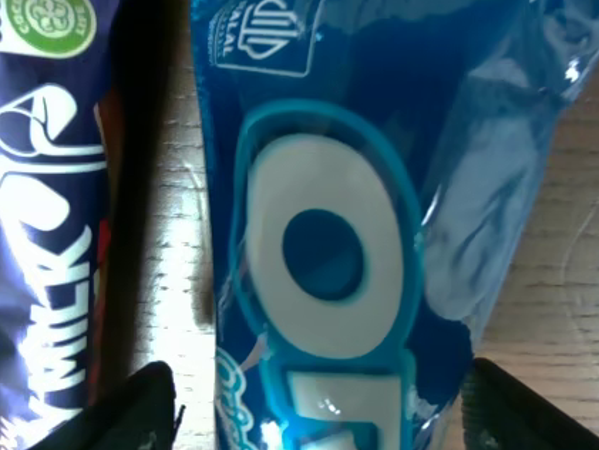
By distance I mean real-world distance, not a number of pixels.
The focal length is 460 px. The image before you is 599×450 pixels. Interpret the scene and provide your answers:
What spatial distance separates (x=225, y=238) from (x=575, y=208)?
69 mm

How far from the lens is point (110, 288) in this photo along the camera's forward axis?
0.331 ft

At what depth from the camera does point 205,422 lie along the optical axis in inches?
4.59

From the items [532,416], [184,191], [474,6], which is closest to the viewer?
[474,6]

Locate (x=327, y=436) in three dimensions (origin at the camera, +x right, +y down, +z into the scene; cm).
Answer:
(0.4, 3.0, 6.4)

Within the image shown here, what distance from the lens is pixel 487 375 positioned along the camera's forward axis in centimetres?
8.3

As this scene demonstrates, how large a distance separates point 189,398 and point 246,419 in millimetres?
50

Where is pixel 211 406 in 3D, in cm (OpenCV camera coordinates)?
(-2.2, 4.5, 11.4)

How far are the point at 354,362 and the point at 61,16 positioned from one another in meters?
0.059

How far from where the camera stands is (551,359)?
0.104 meters

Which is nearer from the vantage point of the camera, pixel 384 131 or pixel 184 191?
pixel 384 131

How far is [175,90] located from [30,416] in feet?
0.208

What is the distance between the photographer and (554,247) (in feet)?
0.303

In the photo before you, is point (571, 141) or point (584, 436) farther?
point (571, 141)

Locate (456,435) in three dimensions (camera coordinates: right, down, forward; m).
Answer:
(0.040, 0.053, 0.115)

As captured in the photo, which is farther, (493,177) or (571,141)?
(571,141)

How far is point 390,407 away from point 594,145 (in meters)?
0.061

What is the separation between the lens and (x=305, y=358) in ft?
0.200

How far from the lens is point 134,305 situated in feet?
0.335

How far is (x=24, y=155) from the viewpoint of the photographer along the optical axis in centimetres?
6.6

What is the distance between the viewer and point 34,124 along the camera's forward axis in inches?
2.56

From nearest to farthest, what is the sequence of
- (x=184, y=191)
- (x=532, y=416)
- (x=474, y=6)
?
1. (x=474, y=6)
2. (x=532, y=416)
3. (x=184, y=191)

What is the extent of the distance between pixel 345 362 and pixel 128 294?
0.195ft
